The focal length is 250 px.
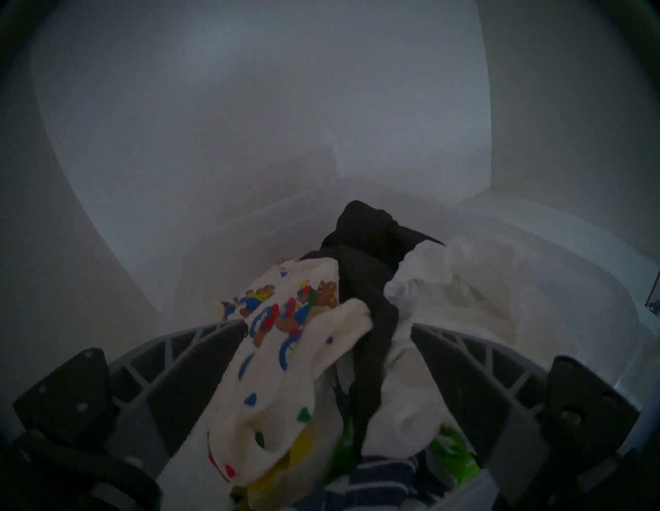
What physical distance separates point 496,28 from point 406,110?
1.078ft

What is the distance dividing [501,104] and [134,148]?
2.729 feet

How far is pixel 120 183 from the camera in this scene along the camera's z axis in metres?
0.387

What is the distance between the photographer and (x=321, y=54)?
41.9 cm

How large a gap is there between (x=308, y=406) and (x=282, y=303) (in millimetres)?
75

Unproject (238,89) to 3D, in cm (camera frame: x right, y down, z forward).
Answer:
(-15.5, -28.5, 39.8)

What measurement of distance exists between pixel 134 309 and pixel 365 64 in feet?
2.146

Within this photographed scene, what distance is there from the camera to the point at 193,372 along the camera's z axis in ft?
0.247

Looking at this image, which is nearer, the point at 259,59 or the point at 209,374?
the point at 209,374

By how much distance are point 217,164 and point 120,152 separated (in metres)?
0.170

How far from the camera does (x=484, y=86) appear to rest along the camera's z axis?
1.856ft

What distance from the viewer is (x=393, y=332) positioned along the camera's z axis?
155mm

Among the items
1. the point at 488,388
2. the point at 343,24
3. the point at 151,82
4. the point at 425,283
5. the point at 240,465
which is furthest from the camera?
the point at 343,24

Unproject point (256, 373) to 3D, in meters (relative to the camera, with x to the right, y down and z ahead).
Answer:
(-0.041, 0.069, 0.139)

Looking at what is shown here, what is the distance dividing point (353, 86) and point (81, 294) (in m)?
0.592

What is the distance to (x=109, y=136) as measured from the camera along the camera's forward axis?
0.349 meters

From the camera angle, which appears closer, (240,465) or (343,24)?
(240,465)

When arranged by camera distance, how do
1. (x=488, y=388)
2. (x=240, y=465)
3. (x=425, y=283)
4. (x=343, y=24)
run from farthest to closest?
(x=343, y=24), (x=425, y=283), (x=240, y=465), (x=488, y=388)

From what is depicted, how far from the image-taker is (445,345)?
0.268 feet

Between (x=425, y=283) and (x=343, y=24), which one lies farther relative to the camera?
(x=343, y=24)

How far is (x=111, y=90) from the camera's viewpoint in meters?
0.319

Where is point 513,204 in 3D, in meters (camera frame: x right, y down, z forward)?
(0.496, -0.134, 0.619)

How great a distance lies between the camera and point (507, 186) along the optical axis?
66.9 cm
